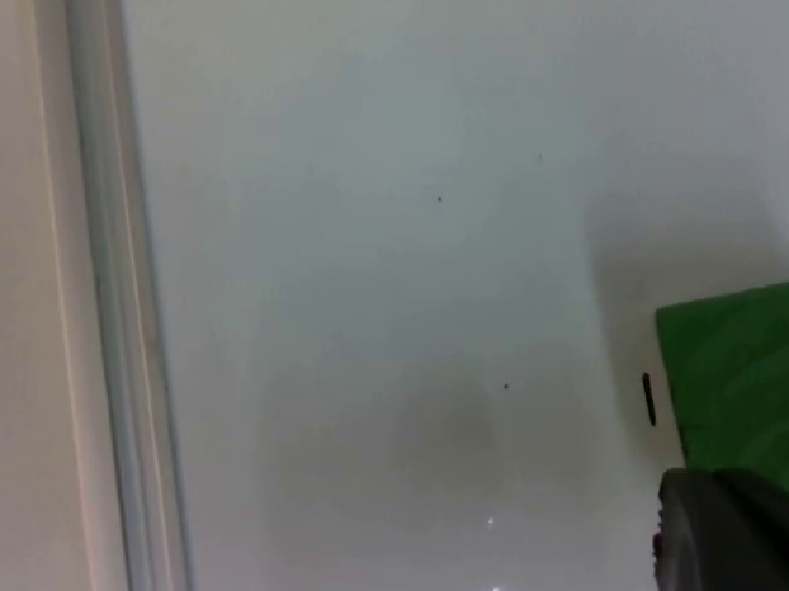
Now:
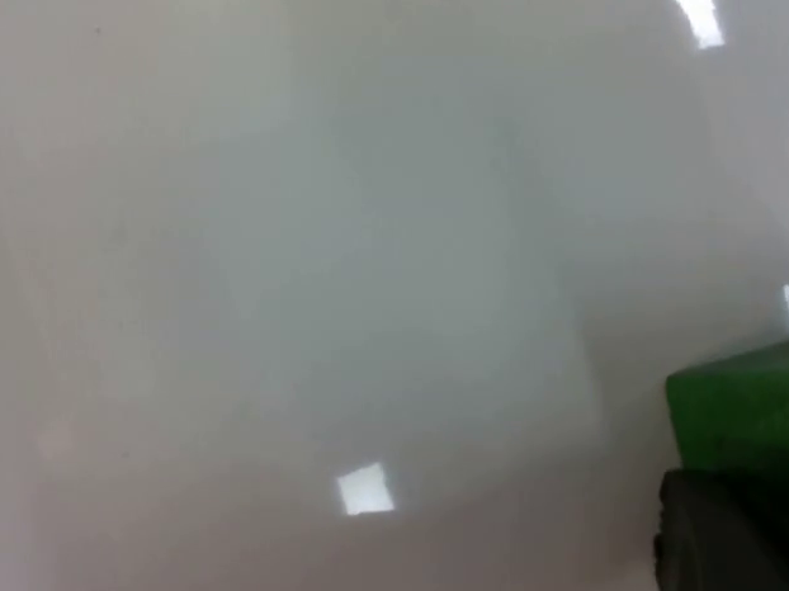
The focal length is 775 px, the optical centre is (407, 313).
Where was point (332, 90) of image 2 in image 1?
[731, 94]
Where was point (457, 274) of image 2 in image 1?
[786, 222]
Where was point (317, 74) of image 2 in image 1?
[724, 82]
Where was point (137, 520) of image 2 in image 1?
[594, 308]
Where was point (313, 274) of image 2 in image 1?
[704, 199]
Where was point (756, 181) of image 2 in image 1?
out of view
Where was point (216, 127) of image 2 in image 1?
[665, 101]
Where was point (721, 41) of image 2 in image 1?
out of view
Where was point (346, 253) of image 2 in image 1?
[724, 191]
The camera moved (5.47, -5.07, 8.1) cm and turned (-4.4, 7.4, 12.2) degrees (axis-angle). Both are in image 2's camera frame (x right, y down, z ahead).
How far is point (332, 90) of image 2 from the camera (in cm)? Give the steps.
In image 1: (731, 94)
Lens distortion: small
Corrected for the turn = (731, 94) rotated by (4.4, -7.4, -12.2) degrees = (569, -14)
Shift in x = 569 - 332 = 237 px
Pixels from centre = 569 - 407 = 162 px
Depth = (focal length * move right - pixels from centre * move ahead) / shift = (775 * 5.47 - 162 * 8.1) / 237 = (4239.25 - 1312.2) / 237 = 2927.05 / 237 = 12.4 cm
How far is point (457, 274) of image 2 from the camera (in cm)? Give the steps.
In image 1: (786, 222)
Lens distortion: small
Corrected for the turn = (786, 222) rotated by (4.4, -7.4, -12.2) degrees = (642, 102)
Shift in x = 642 - 457 = 185 px
Pixels from centre = 642 - 407 = 235 px
Depth = (focal length * move right - pixels from centre * move ahead) / shift = (775 * 5.47 - 235 * 8.1) / 185 = (4239.25 - 1903.5) / 185 = 2335.75 / 185 = 12.6 cm
